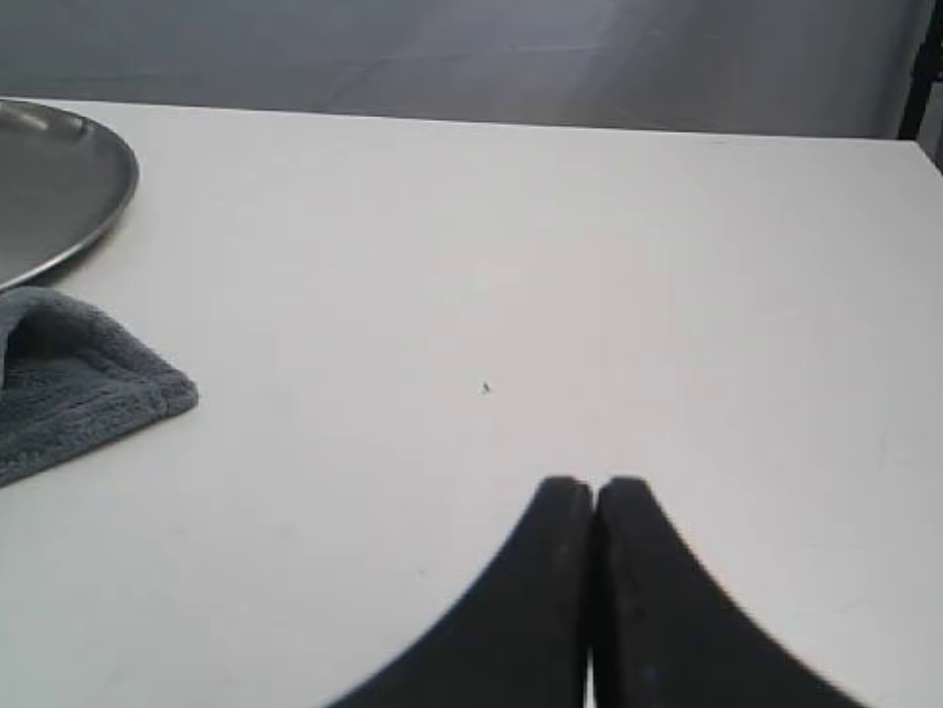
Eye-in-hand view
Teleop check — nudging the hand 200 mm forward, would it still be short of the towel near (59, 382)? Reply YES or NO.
YES
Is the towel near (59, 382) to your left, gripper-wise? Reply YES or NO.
YES
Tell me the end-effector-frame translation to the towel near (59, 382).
left by 206 mm / down by 80 mm / forward by 253 mm
